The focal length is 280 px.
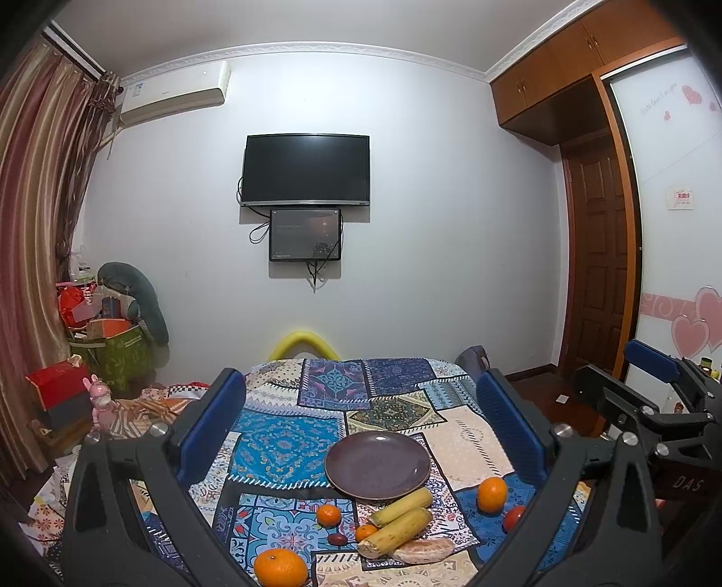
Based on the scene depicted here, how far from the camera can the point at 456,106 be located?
160.6 centimetres

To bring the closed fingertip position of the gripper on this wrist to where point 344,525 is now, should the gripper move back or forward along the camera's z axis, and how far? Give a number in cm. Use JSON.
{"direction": "forward", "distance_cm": 17.7}

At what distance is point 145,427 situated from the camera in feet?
1.95

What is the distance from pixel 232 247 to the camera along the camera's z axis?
1.46 meters

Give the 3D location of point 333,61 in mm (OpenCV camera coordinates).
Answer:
(-200, -1572, 1412)

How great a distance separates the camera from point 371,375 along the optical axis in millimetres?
866

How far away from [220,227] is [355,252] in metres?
0.81

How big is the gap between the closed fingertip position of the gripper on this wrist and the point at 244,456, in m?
0.46

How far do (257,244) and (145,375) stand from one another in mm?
1102

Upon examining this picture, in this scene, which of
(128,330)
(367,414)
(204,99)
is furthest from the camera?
(204,99)

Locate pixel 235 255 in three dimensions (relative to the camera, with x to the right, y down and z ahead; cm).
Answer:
(-72.6, -20.2, 146.9)

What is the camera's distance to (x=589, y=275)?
162.7 centimetres

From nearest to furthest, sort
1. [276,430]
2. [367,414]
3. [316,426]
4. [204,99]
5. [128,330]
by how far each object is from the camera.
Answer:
[276,430], [316,426], [367,414], [128,330], [204,99]

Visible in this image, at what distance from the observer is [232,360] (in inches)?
59.91

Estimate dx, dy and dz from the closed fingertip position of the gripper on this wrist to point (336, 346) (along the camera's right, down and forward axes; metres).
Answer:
(-0.155, 0.297, 1.505)

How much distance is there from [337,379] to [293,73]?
6.026 ft

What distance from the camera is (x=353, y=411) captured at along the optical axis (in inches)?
27.43

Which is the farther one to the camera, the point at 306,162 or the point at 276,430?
the point at 306,162

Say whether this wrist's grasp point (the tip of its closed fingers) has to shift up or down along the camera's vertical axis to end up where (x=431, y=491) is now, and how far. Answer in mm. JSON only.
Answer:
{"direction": "down", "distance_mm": 311}

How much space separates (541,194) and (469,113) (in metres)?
0.87

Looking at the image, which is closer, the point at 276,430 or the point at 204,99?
the point at 276,430

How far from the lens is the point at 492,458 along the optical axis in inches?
17.46

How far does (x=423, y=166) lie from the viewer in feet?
5.29

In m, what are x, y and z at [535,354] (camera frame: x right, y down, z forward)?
(1.460, 0.533, 1.975)

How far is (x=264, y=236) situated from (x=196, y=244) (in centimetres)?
43.0

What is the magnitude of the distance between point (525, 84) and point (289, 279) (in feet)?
6.76
